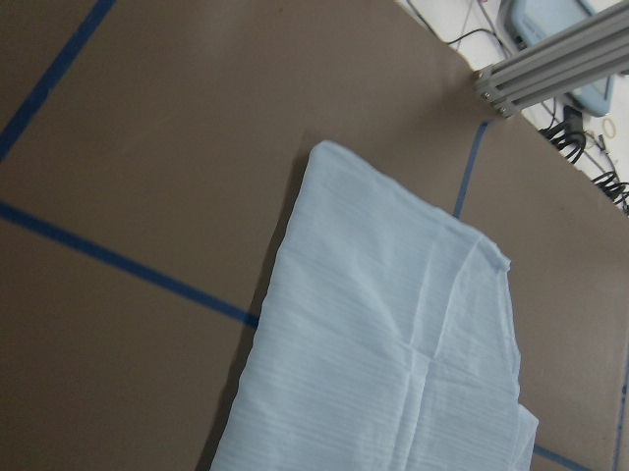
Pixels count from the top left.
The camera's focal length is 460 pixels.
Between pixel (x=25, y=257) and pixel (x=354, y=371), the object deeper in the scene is pixel (x=354, y=371).
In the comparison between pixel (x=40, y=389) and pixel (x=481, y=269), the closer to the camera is pixel (x=40, y=389).
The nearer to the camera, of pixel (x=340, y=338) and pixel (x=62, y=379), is pixel (x=62, y=379).
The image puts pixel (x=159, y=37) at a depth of 0.369 meters.
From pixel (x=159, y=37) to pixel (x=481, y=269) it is 0.410 meters.
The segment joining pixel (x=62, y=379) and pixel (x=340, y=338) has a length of 0.219 meters.
